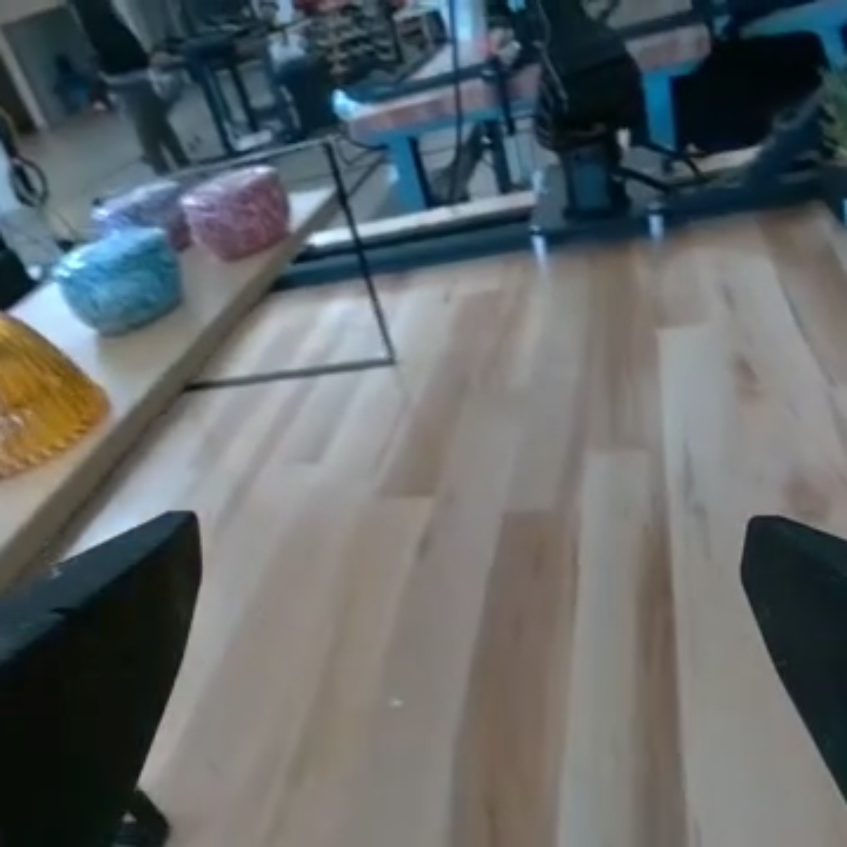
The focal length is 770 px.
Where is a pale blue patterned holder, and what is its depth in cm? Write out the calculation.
Pixel: (114, 274)
Edges: (68, 307), (176, 254)
Apparent size = √((176 - 68)² + (307 - 254)²) = 120 px
Actual size ≈ 6.1 cm
Distance from the camera = focal length · actual size / apparent size = 770 · 6.1 / 120 = 39.1 cm
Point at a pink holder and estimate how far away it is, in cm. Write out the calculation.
Pixel: (236, 208)
Edges: (194, 232), (286, 195)
Apparent size = √((286 - 194)² + (232 - 195)²) = 99 px
Actual size ≈ 5.9 cm
Distance from the camera = focal length · actual size / apparent size = 770 · 5.9 / 99 = 45.9 cm
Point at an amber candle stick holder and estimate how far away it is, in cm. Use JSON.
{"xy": [15, 401], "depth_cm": 29.5}
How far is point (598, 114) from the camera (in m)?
0.658
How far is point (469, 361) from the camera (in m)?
0.591
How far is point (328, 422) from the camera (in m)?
0.572
